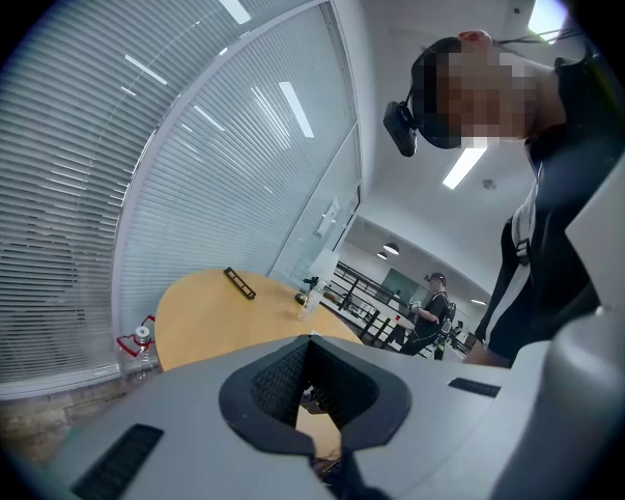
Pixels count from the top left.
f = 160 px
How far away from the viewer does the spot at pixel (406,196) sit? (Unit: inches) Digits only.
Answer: 118.7
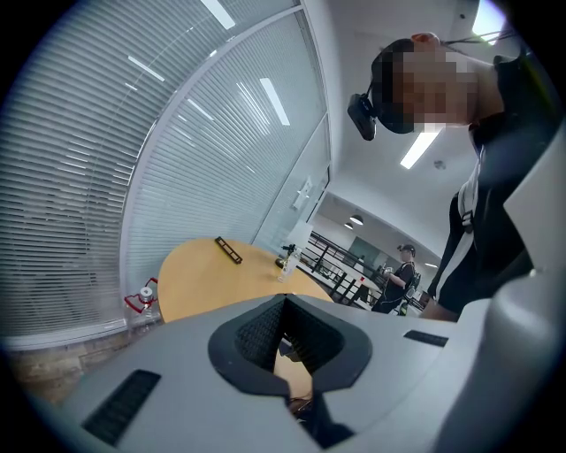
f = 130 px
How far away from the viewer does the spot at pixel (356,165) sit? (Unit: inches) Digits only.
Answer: 114.2
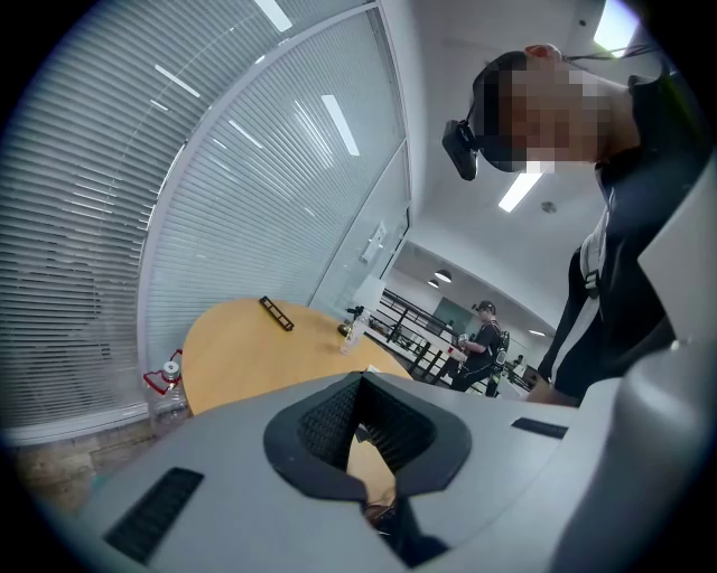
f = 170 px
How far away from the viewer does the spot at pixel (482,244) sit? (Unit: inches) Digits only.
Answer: 112.7
